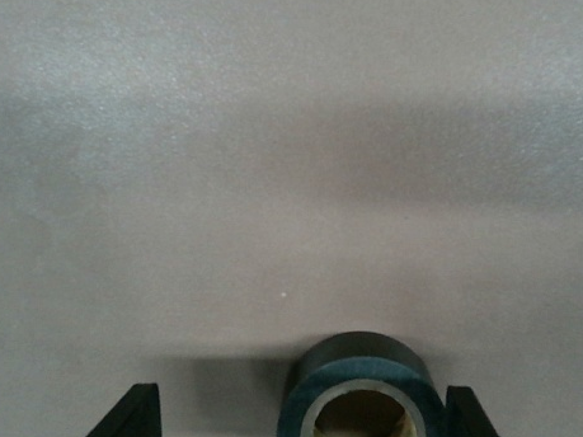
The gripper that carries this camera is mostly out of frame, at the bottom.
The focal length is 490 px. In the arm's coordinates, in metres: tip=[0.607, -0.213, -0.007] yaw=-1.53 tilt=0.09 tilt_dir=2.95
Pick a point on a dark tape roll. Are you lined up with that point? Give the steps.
Dark tape roll: pixel (362, 370)
Spot straight below the gripper: (302, 419)
Gap right in the picture ≈ 0.019 m
Gap up in the picture ≈ 0.025 m
Picture right, in the arm's axes = (cos(yaw), sin(yaw)) = (cos(-1.53), sin(-1.53)) = (0.041, -0.999)
Picture up, in the arm's axes = (-sin(yaw), cos(yaw)) = (0.999, 0.041)
Move = gap right × picture right + gap up × picture up = 0.019 × (0.041, -0.999) + 0.025 × (0.999, 0.041) = (0.026, -0.018) m
New position = tip + move = (0.607, -0.213) + (0.026, -0.018) = (0.633, -0.231) m
Length of the move = √(0.026² + (-0.018)²) = 0.032 m
Lined up (within 0.02 m)? 0.032 ≥ 0.02, so no
